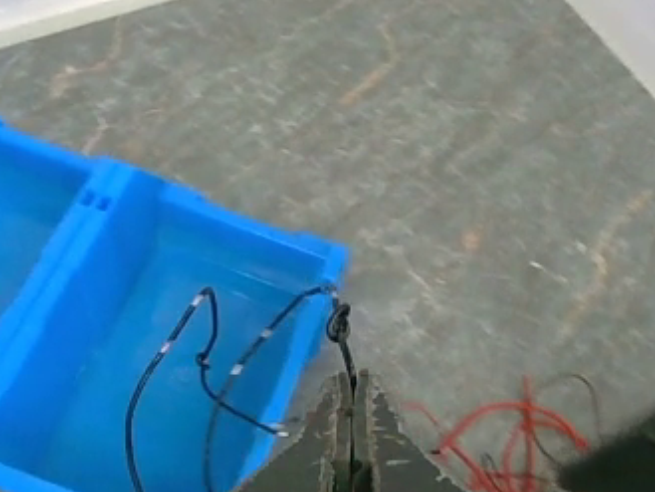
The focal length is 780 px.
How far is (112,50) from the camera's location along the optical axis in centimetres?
68.2

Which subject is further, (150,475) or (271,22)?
(271,22)

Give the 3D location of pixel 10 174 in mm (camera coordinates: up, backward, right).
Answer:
(51, -576, -228)

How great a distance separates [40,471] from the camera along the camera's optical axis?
1.600ft

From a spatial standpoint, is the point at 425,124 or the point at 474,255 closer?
the point at 474,255

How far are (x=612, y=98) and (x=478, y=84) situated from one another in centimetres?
13.3

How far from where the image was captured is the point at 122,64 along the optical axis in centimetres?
67.6

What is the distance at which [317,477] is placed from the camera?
0.333ft

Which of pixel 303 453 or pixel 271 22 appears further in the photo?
pixel 271 22

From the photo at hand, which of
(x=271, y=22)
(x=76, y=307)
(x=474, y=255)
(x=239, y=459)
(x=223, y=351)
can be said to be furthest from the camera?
(x=271, y=22)

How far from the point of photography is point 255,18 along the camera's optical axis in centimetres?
72.6

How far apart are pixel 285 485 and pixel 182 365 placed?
455 mm

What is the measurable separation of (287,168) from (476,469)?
0.280 meters

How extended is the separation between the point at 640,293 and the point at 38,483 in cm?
47.6

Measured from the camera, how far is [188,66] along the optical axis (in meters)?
0.685

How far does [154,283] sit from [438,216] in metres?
0.234

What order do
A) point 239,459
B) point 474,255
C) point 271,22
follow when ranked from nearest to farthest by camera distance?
point 239,459 < point 474,255 < point 271,22

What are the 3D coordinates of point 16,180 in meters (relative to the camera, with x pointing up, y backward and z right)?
(0.047, -0.579, -0.225)

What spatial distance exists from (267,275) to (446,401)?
0.522ft

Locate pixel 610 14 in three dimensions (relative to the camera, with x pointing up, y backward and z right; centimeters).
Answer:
(23.6, -79.8, 28.9)

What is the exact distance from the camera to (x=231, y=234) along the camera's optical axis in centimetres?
55.2

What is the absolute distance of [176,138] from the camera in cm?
64.4

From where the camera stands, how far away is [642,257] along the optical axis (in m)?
0.649
